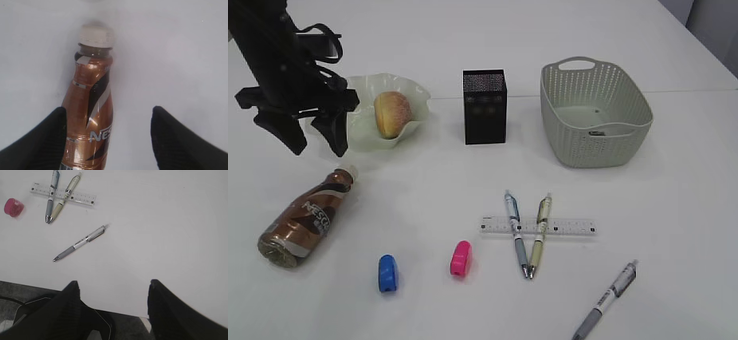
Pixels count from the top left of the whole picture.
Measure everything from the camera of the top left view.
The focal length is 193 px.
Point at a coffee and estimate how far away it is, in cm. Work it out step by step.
Location: (91, 111)
Edge pixels: (64, 96), (111, 98)
Span in the image = sqrt((111 - 64)^2 + (98 - 96)^2) = 47 px
True span ≈ 4.7 cm
Distance from the camera = focal length * true span / span in the image = 193 * 4.7 / 47 = 19.3 cm
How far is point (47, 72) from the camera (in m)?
0.219
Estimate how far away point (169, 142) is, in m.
0.091
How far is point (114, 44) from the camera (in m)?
0.215
